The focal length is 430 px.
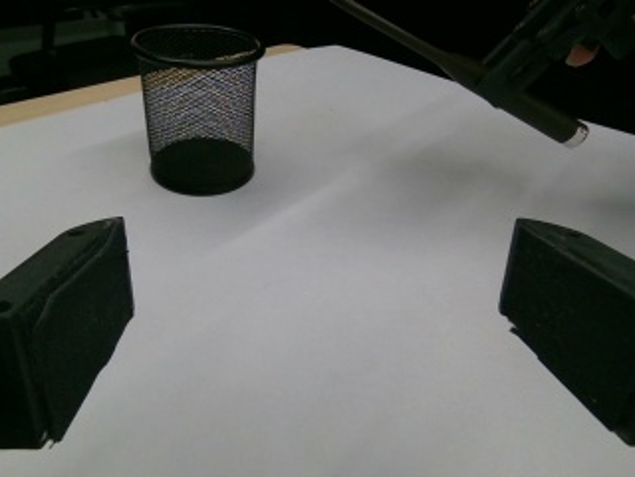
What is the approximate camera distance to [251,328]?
229 mm

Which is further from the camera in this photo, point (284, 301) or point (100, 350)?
point (284, 301)

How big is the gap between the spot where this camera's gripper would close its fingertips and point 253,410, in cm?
11.6

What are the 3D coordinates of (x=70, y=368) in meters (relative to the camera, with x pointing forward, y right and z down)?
(0.068, -0.040, 0.021)

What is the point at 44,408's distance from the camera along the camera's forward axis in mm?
62

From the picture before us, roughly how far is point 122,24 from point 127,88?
1316 mm

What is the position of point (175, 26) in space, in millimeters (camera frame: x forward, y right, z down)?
(312, -105, -157)

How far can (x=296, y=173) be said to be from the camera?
0.36 metres

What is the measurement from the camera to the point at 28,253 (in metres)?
0.25

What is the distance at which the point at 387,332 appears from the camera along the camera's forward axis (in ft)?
0.78

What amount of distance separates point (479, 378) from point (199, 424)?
0.14 m

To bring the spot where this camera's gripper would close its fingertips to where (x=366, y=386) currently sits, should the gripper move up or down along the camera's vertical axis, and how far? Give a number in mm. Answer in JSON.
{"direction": "down", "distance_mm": 70}

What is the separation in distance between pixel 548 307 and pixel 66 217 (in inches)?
11.36

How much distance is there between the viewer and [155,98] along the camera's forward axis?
0.28 metres

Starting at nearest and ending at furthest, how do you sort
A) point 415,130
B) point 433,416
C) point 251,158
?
point 433,416, point 251,158, point 415,130

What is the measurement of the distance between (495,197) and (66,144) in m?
0.36

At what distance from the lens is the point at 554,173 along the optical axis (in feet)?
1.36

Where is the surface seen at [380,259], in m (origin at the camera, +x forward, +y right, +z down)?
(0.287, 0.041, 0.014)

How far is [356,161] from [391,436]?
0.25m

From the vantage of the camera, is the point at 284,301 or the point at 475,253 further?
the point at 475,253

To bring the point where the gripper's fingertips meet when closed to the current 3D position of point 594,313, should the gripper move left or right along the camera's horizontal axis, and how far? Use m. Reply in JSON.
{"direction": "right", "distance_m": 0.048}

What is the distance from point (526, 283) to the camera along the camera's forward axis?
0.321ft

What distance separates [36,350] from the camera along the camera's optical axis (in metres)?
0.06

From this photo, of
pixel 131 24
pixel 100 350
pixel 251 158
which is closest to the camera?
pixel 100 350

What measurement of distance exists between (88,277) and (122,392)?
14.3 centimetres

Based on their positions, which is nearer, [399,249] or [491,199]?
[399,249]

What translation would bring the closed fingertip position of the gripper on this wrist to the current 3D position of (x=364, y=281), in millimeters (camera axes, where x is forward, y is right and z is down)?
(157, 26, 24)
